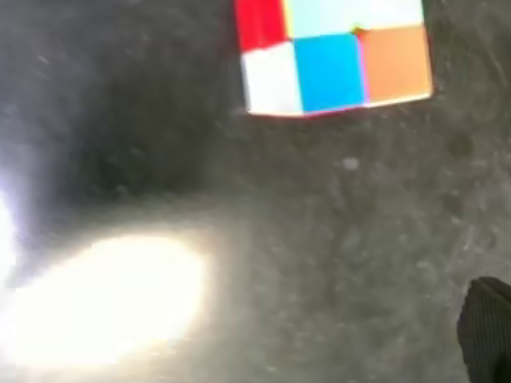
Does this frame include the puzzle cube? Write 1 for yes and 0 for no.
1
